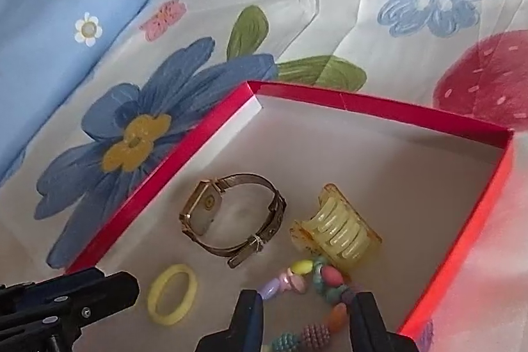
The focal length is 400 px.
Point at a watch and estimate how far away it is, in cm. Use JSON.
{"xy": [200, 210], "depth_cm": 24.6}
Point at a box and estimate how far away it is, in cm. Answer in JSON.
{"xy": [424, 175], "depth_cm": 20.7}
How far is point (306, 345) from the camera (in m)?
0.173
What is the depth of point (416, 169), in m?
0.212
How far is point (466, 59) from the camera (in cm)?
25.8
